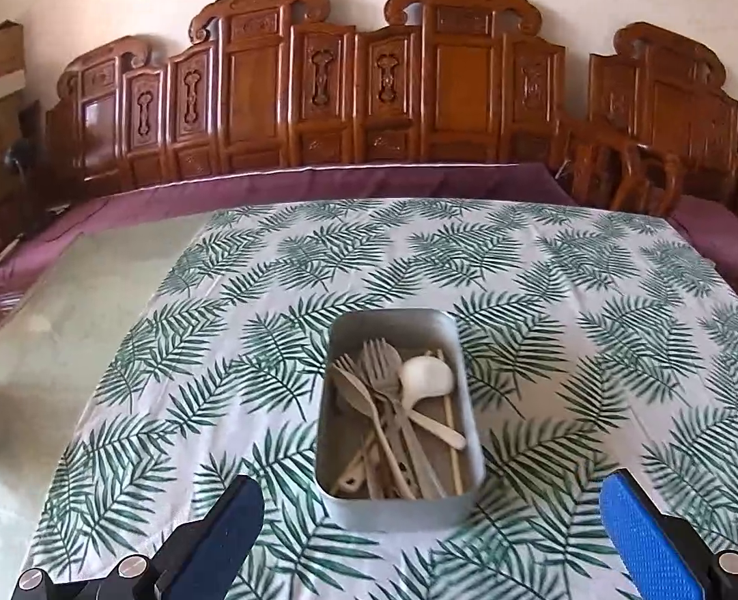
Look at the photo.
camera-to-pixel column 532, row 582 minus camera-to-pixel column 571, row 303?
roughly -27.3cm
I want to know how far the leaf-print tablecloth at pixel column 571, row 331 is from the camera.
roughly 46.1cm
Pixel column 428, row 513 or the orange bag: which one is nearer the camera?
not in this picture
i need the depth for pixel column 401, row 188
roughly 114.5cm
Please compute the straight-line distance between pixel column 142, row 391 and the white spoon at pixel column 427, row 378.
roughly 32.1cm
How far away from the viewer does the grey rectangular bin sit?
roughly 26.3cm
